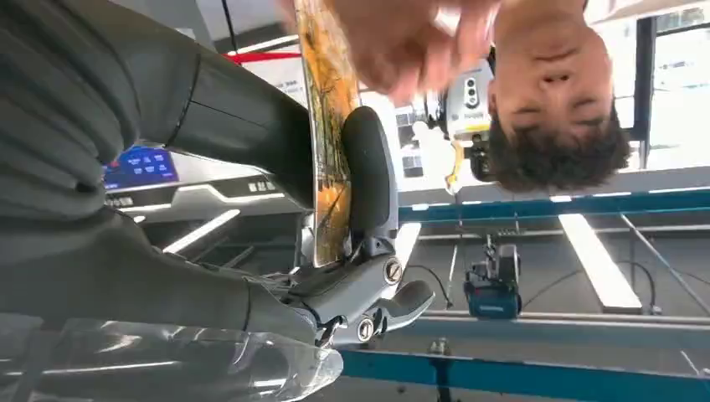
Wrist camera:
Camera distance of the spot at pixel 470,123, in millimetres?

1723 millimetres from the camera.

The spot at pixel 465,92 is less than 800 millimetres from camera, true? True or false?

False.

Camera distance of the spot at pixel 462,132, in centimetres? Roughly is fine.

Somewhere near 176 centimetres.

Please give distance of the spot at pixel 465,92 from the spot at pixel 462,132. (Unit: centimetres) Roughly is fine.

Around 19 centimetres, point to point.

